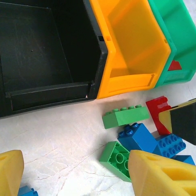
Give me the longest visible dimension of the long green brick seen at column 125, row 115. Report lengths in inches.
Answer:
2.8 inches
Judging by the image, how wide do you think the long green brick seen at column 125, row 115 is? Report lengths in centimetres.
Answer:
2.4 centimetres
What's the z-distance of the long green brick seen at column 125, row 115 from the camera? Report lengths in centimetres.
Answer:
22.2 centimetres
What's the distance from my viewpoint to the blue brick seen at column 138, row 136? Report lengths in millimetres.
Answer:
221 millimetres
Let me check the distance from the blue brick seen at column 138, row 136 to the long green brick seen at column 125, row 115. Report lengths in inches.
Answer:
1.4 inches
